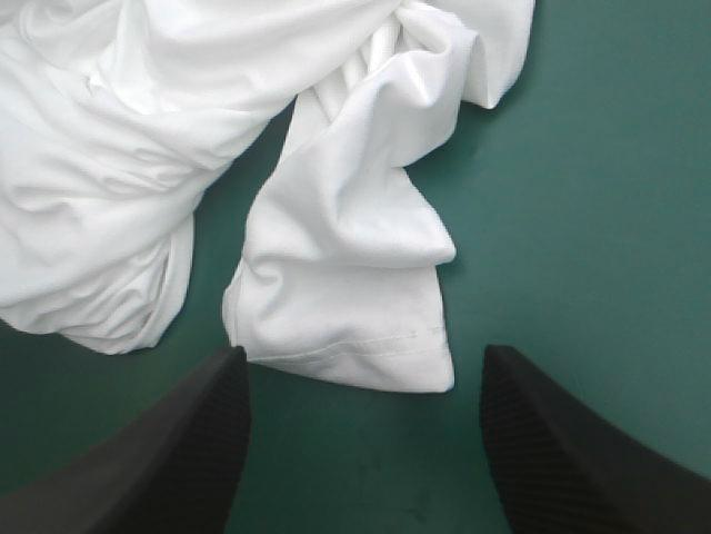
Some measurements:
### How far would I have to move to get from the spot at pixel column 672, row 206 to the spot at pixel column 528, row 223 in a straight line?
A: 5 cm
B: 2 cm
A

### Looking at this photo, is the spot at pixel column 156, row 417 or the spot at pixel column 528, row 223 farther from where the picture was taken?
A: the spot at pixel column 528, row 223
B: the spot at pixel column 156, row 417
A

### The spot at pixel column 50, row 369 is how far from the camera?
A: 39 cm
B: 26 cm
B

### What's the distance to the spot at pixel column 672, row 206 from the camera position?
A: 56 cm
B: 21 cm
C: 34 cm
B

### In this picture, how far from the camera is the spot at pixel column 359, row 395?
A: 101 cm
B: 22 cm
C: 217 cm
D: 47 cm
B

### how far away is the spot at pixel column 319, row 481 from the spot at pixel column 120, row 408
A: 2 cm
B: 5 cm
C: 19 cm
D: 10 cm
D

